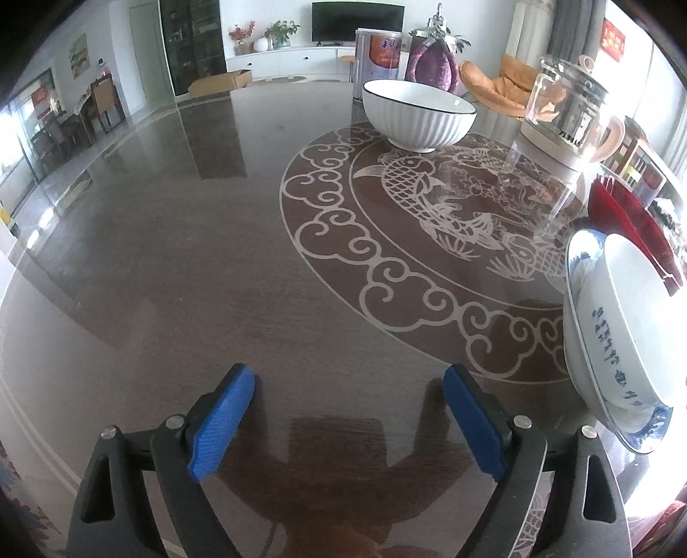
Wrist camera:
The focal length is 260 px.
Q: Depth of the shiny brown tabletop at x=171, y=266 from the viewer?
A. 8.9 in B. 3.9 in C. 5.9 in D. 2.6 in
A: C. 5.9 in
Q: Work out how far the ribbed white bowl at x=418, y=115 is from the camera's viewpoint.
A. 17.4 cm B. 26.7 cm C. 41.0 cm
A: A. 17.4 cm
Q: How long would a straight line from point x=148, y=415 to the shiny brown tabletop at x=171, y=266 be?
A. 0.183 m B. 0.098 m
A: B. 0.098 m
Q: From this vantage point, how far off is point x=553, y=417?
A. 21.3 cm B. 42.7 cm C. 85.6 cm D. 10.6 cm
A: D. 10.6 cm
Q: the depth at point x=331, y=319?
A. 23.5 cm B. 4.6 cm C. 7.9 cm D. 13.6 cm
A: D. 13.6 cm
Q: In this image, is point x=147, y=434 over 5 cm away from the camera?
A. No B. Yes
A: B. Yes
